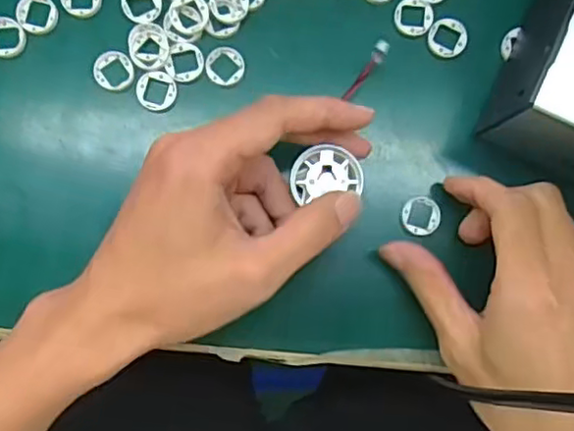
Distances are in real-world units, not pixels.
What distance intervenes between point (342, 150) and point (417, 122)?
64 millimetres

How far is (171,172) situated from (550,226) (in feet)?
0.595

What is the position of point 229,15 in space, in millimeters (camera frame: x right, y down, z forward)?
(-32, -112, 359)

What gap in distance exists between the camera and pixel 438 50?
1.191 feet

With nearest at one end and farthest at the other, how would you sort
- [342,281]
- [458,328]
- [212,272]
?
[212,272]
[458,328]
[342,281]

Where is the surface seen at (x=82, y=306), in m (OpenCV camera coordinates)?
(-0.091, 0.041, 0.287)

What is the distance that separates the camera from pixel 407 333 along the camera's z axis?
356mm

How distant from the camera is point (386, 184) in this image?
36.0 cm

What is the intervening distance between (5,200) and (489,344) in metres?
0.270

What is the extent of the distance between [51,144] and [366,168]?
0.582 feet

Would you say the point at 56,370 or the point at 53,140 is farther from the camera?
the point at 53,140

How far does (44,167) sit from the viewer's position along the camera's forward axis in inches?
14.16

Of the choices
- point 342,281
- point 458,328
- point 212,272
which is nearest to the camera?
point 212,272

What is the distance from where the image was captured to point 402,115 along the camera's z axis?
0.365 meters

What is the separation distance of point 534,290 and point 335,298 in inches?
4.37

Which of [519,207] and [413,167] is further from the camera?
[413,167]

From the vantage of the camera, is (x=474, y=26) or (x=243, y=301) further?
(x=474, y=26)

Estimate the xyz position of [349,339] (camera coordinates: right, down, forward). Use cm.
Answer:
(3.5, 6.9, 35.7)

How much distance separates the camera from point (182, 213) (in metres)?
0.274

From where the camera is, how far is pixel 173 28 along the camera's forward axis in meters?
0.359

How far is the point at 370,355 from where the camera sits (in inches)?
14.05

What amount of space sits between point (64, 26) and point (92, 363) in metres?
0.192

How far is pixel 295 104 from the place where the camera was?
292 mm
